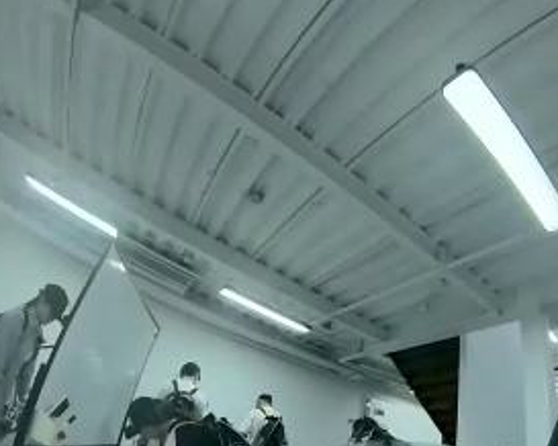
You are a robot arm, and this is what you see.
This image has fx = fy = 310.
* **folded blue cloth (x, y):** can't see any folded blue cloth
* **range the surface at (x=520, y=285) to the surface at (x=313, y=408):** 360 cm
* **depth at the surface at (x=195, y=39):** 185 cm
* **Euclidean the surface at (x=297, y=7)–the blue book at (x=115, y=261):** can't see any blue book
